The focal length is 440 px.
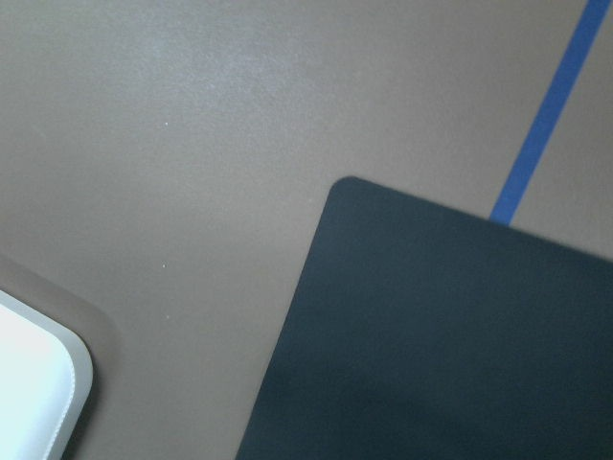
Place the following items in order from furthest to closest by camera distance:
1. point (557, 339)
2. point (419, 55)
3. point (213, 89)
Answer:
point (213, 89)
point (419, 55)
point (557, 339)

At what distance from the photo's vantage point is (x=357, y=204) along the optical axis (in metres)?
0.224

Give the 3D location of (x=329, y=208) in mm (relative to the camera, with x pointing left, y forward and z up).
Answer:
(-11, 227, 10)

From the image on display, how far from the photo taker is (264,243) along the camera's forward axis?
0.768 ft

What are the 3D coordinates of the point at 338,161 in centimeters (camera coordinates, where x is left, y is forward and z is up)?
(-1.6, 22.9, 3.5)

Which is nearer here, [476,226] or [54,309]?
[476,226]

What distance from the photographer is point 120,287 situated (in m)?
0.249

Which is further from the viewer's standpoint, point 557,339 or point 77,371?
point 77,371

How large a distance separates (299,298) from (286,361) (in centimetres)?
3.3

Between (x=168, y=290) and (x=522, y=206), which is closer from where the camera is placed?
(x=522, y=206)

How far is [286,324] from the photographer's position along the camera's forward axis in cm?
22.9

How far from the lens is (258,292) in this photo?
23.4cm

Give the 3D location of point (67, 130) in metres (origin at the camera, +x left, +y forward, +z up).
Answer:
(0.141, 0.259, 0.057)

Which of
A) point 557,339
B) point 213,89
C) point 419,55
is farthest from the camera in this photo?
point 213,89

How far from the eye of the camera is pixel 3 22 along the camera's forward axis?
27.1cm

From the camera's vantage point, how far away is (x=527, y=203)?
0.210 m

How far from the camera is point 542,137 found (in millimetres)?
210

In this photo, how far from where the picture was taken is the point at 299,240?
231 millimetres

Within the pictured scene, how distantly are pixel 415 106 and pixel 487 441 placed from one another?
164 millimetres

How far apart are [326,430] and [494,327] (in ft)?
0.318

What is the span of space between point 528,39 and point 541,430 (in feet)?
0.606

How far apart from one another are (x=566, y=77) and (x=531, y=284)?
0.100 meters

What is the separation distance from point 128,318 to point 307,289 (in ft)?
0.340
